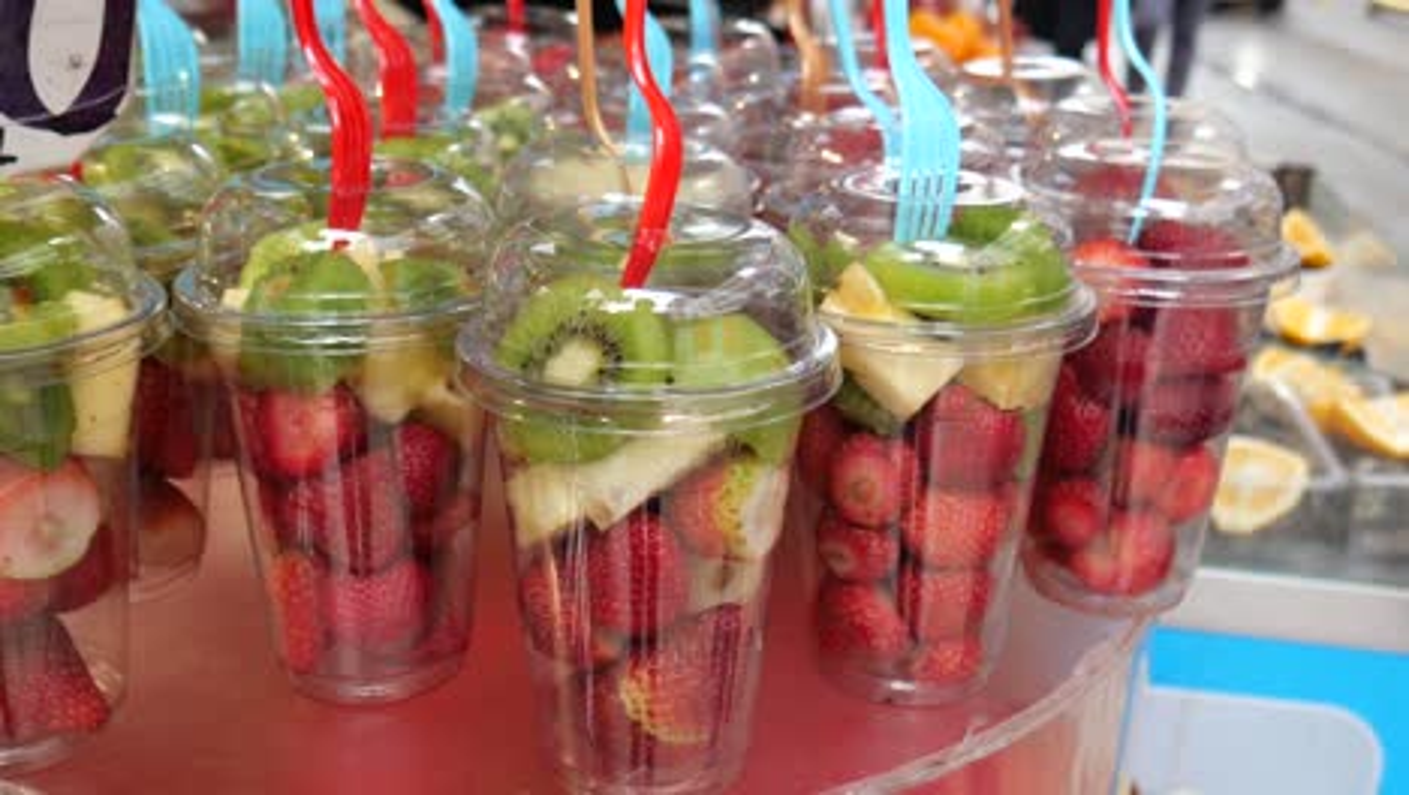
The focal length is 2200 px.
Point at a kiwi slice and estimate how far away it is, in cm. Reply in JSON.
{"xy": [579, 359], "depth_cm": 57.4}
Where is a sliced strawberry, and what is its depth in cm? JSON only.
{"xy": [308, 432], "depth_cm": 62.1}
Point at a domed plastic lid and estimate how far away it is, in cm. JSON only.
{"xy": [654, 329], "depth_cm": 57.5}
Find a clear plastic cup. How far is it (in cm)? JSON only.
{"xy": [347, 414], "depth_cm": 61.9}
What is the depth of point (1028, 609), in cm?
73.5
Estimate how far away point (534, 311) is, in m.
0.590
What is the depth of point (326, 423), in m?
0.619
